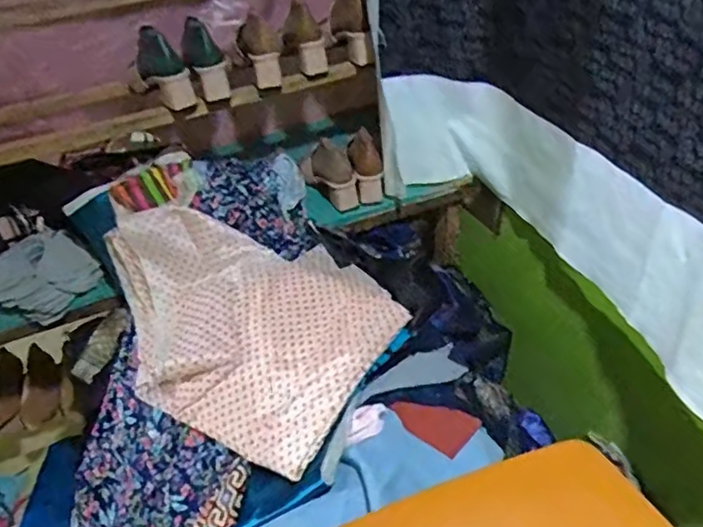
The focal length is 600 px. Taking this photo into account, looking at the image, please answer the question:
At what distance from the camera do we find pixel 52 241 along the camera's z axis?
3.587ft

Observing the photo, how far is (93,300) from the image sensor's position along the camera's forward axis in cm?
107.9

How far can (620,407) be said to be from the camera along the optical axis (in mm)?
1173

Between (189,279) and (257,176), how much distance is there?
0.696ft

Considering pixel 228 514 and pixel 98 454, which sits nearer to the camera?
pixel 228 514

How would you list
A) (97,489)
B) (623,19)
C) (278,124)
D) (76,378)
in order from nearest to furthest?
1. (623,19)
2. (97,489)
3. (76,378)
4. (278,124)

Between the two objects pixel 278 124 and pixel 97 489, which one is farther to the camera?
pixel 278 124

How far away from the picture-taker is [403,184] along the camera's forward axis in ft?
3.88

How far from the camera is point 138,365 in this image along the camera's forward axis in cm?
100.8

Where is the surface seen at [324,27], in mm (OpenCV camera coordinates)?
(-51, -450, 1147)

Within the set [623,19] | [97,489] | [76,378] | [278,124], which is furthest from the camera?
[278,124]

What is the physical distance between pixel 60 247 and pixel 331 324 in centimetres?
53.0

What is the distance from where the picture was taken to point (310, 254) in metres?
1.05

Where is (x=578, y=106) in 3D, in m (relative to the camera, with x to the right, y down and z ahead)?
(0.345, -0.238, 0.918)

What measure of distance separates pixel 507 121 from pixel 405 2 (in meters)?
0.28

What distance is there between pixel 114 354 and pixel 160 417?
0.19 m

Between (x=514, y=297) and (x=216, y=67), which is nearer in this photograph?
(x=216, y=67)

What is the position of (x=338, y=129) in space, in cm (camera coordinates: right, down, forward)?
(-3.2, -33.0, 148.5)

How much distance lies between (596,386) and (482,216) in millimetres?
406

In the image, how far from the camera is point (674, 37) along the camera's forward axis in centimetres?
72.7

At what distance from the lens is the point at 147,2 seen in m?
1.06

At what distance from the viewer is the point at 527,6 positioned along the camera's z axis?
981 millimetres

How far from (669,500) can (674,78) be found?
0.78 metres
